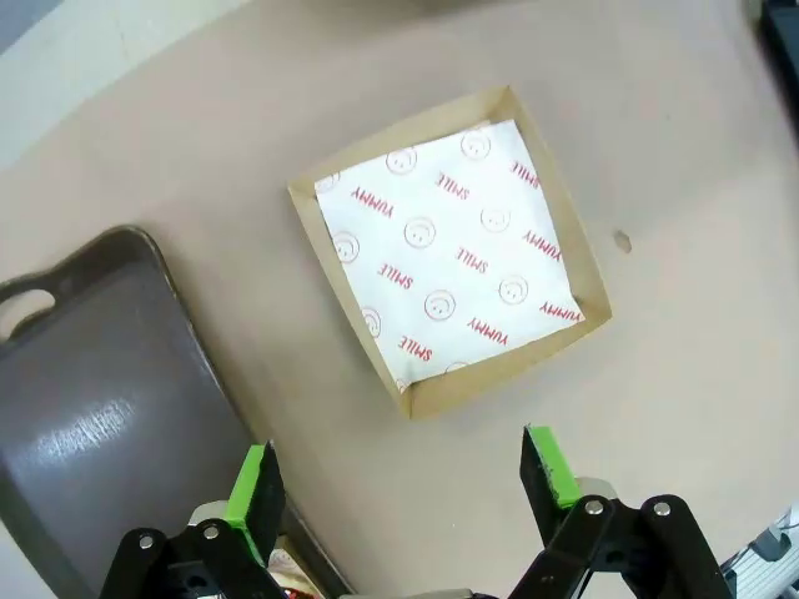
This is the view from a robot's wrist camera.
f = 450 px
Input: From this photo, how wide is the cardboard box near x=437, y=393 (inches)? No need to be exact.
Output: 5 in
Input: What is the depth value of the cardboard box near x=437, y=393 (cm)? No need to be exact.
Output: 25 cm
